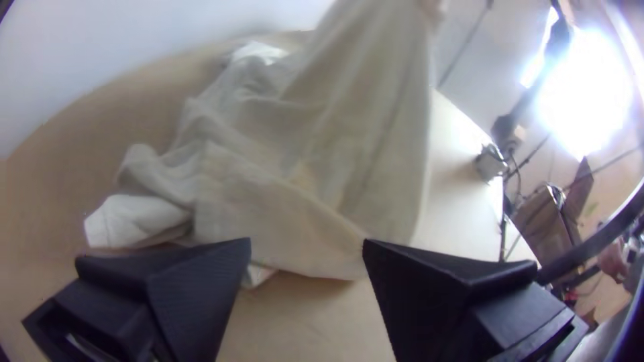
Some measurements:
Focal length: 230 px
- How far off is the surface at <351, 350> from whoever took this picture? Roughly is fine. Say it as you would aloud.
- eighteen centimetres
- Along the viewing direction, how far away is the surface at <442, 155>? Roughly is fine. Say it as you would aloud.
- forty-two centimetres
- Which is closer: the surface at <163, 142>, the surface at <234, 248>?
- the surface at <234, 248>
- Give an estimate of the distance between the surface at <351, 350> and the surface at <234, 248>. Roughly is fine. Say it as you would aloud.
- eighteen centimetres
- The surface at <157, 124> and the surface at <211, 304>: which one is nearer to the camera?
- the surface at <211, 304>
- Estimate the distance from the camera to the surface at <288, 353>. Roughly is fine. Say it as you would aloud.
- seventeen centimetres
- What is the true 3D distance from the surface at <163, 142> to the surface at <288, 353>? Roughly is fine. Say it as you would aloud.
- twenty-nine centimetres
